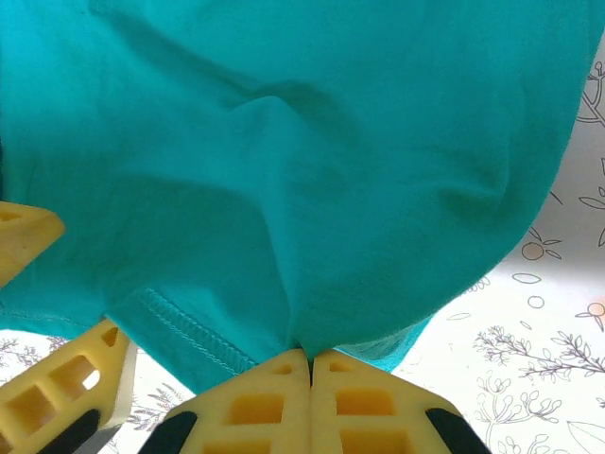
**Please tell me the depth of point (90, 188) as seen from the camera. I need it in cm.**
21.8 cm.

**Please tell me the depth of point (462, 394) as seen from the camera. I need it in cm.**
17.3 cm.

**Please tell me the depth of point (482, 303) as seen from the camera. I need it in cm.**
16.9 cm.

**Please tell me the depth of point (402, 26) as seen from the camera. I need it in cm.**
16.7 cm.

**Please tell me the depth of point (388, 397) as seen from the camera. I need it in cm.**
6.9 cm.

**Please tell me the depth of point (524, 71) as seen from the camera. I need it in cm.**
15.4 cm.

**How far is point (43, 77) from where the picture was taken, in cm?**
22.5 cm.

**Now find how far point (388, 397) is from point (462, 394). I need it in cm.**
12.8 cm.

